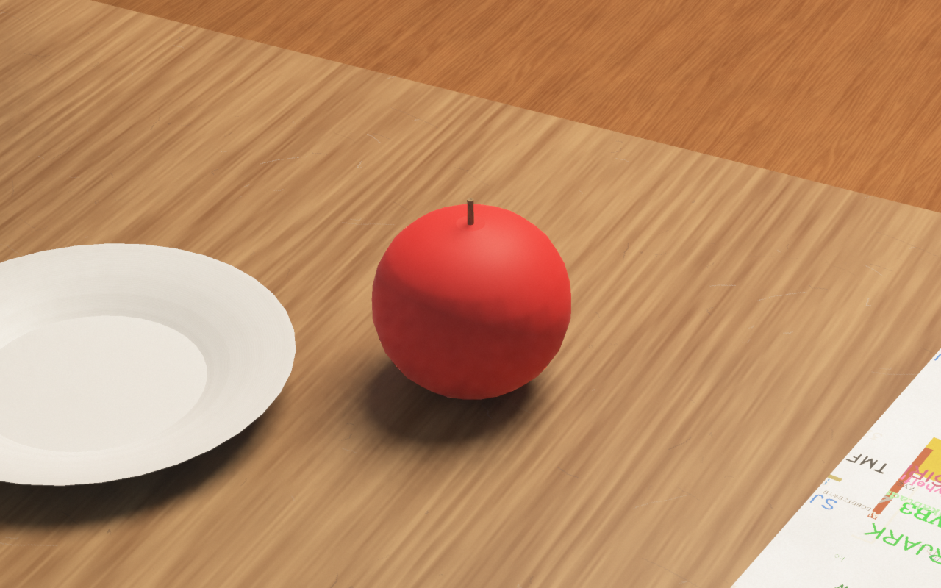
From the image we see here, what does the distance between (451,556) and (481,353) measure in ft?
0.257

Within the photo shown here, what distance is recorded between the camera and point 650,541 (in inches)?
30.91

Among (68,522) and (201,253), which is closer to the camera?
(68,522)

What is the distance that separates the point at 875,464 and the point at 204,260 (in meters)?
0.280

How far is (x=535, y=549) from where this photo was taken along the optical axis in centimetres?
78.2

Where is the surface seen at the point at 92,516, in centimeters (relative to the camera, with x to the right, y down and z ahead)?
(-13.3, 7.8, 79.9)

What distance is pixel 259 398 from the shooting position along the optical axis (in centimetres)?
83.1

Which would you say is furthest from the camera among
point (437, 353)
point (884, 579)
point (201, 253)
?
point (201, 253)

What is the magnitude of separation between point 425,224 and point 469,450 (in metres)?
0.085

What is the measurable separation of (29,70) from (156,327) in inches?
9.34

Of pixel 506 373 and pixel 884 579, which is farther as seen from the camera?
pixel 506 373

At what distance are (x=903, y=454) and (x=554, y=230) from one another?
20.5 centimetres

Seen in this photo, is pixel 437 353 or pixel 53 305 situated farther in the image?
pixel 53 305

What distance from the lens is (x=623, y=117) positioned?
8.533ft

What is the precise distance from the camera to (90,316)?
2.939ft

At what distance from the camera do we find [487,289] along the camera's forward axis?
0.812 metres

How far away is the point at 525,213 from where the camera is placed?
96.4cm

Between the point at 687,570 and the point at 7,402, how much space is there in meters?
0.264

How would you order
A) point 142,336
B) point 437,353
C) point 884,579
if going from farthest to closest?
point 142,336 > point 437,353 > point 884,579

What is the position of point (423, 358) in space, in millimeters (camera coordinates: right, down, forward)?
(-17, 23, 822)

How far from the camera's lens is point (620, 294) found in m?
0.912

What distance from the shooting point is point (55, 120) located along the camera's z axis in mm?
1035

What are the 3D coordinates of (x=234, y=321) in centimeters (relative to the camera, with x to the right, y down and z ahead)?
(-9.1, 1.1, 87.9)
